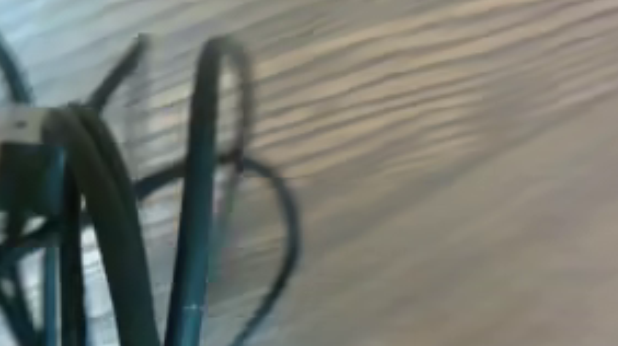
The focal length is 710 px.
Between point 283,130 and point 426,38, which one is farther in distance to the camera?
point 426,38

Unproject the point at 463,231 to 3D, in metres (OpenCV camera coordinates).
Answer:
(0.072, 0.029, 0.361)

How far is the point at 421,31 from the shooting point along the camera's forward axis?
33.3cm

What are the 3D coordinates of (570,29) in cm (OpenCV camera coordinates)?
(12.5, -6.9, 38.3)

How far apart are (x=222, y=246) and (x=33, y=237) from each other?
7.8cm

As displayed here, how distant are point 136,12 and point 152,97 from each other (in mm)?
32

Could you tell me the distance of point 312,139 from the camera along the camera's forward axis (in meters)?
0.308

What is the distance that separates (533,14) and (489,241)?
111 millimetres

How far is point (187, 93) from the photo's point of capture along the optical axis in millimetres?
274

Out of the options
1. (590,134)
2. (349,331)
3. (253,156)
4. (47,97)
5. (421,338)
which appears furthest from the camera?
(590,134)

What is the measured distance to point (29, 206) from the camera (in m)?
0.245

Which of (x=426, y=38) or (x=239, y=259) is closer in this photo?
(x=239, y=259)

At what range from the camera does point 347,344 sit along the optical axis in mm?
332

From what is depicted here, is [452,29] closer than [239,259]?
No

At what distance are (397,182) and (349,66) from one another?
5.9 cm

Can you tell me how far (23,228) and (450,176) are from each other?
0.656 ft

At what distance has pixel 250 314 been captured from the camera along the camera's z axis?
0.302 meters

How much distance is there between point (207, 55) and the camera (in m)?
0.278

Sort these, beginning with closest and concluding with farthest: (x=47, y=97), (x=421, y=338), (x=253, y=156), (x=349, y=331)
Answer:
(x=47, y=97)
(x=253, y=156)
(x=349, y=331)
(x=421, y=338)

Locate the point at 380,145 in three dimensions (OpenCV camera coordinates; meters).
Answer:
(0.030, -0.012, 0.328)

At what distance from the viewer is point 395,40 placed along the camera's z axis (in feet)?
1.069

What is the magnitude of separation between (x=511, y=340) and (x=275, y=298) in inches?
5.80

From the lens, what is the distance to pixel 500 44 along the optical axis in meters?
0.359
